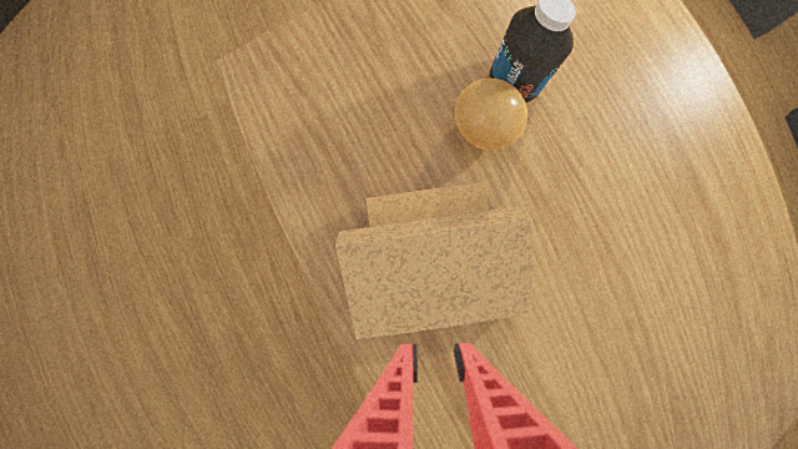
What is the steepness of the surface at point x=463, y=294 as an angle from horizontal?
Approx. 24 deg.
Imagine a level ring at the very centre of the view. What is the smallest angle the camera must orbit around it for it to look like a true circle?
Approx. 5 deg.
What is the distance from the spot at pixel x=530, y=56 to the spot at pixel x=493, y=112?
Approx. 2 inches.
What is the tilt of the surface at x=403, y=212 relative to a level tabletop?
Approx. 0 deg.
